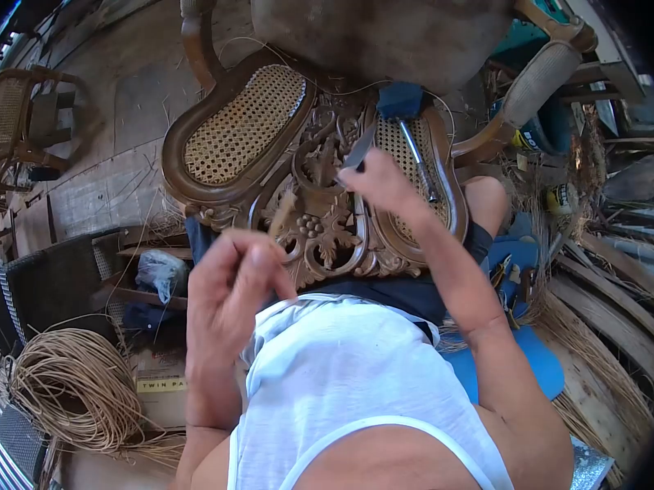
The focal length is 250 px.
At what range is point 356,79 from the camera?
0.553 m

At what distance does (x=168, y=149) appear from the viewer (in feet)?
1.112

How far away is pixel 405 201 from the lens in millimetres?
321

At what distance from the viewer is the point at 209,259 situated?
6.83 inches

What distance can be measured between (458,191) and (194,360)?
51.6 cm

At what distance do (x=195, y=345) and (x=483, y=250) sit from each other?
1.727 ft

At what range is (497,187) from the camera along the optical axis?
1.502 ft

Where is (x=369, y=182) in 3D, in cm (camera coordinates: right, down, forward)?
(6.1, -8.8, 34.5)

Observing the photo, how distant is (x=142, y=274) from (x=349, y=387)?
2.503ft

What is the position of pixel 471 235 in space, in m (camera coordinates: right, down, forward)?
(0.294, -0.022, 0.449)

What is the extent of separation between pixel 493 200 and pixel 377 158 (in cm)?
29.9

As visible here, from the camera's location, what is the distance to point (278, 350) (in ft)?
1.107

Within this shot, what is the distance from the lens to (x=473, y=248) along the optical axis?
451 millimetres

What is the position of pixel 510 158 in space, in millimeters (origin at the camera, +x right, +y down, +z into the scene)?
(868, -412, 894)

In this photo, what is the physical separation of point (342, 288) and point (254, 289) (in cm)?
26.3

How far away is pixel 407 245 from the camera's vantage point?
0.454 meters

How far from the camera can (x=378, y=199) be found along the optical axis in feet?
1.105

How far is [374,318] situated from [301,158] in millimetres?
322
